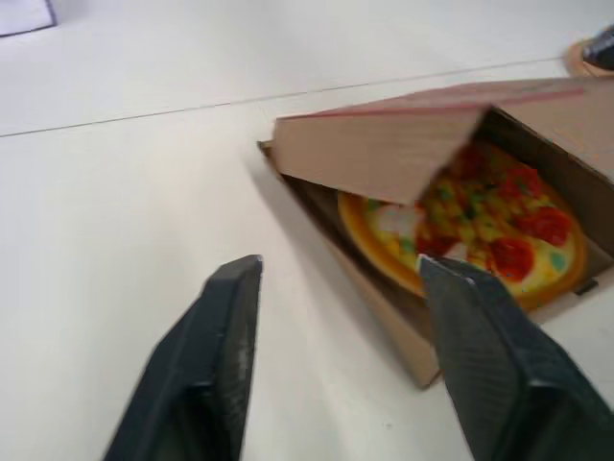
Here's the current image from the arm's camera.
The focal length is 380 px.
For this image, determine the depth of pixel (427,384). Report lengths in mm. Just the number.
192
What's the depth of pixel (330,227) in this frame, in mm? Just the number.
261
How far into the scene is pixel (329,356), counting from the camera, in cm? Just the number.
20.0
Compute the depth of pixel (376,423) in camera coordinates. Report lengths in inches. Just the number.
7.1
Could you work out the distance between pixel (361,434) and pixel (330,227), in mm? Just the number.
130
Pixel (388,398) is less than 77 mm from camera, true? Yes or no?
No.
